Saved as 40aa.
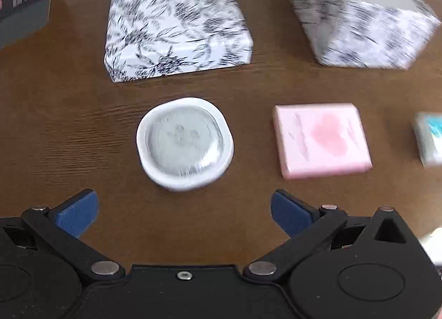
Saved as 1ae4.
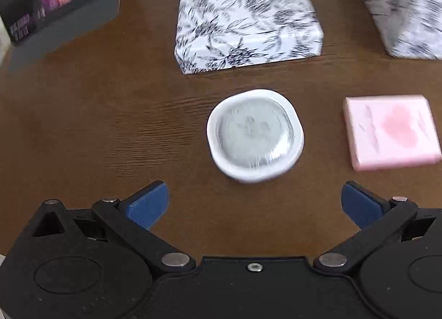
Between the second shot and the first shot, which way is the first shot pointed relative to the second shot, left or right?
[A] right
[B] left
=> A
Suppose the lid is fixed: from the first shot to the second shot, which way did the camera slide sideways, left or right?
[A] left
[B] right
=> A
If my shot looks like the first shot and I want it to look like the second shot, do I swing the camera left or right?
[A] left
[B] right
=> A
